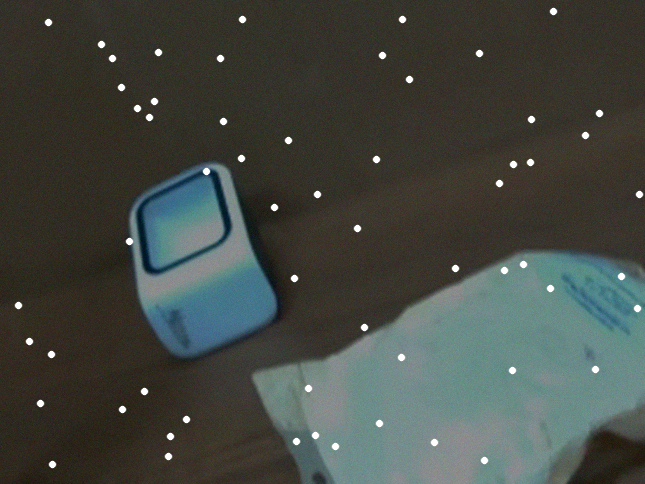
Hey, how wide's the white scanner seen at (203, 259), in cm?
9.1 cm.
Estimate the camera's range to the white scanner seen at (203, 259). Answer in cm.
52.7 cm.
